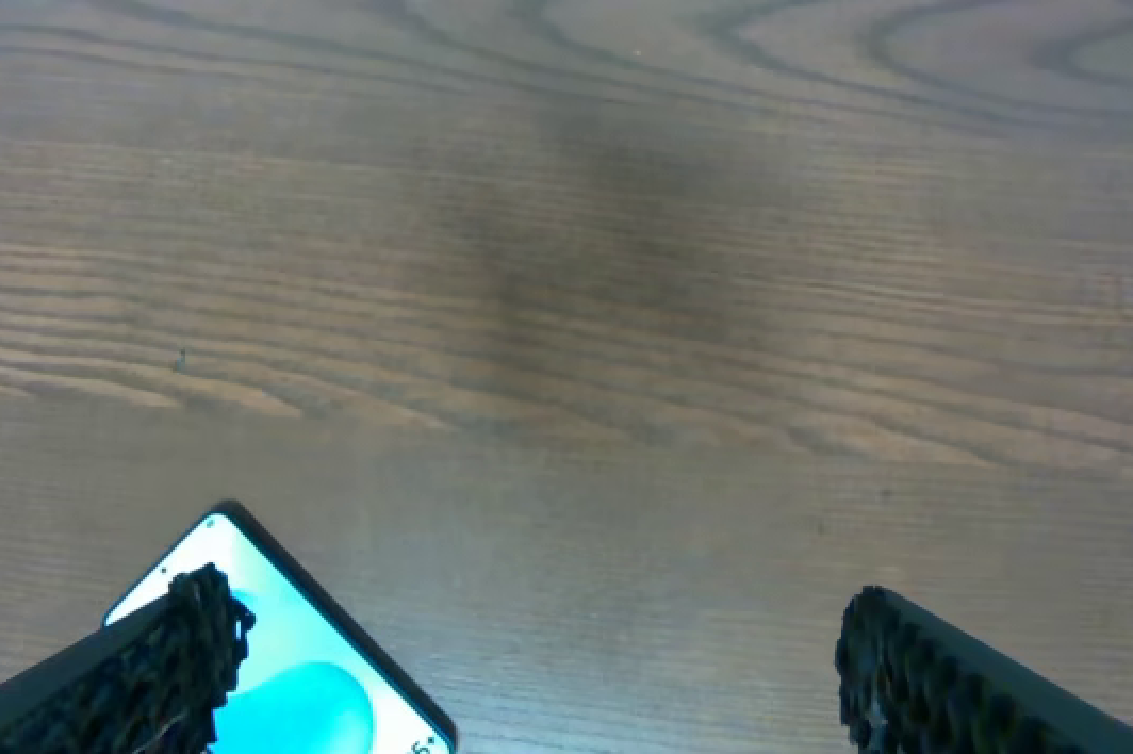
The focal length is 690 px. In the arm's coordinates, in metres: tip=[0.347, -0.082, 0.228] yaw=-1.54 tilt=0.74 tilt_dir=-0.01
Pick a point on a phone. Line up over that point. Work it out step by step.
Phone: pixel (290, 671)
Going straight down, the gripper lands at: (516, 596)
Gap right in the image ≈ -0.099 m
Gap up in the image ≈ -0.033 m
Image right, in the arm's axes = (cos(yaw), sin(yaw)) = (cos(-1.54), sin(-1.54)) = (0.031, -1.000)
Image up, in the arm's axes = (-sin(yaw), cos(yaw)) = (1.000, 0.031)
Move = gap right * image right + gap up * image up = -0.099 * (0.031, -1.000) + (-0.033) * (1.000, 0.031) = (-0.036, 0.098) m
Goal = tip + move = (0.347, -0.082) + (-0.036, 0.098) = (0.311, 0.016) m
Length of the move = sqrt((-0.036)^2 + 0.098^2) = 0.104 m
Already lined up (within 0.02 m)? 0.104 >= 0.02, so no
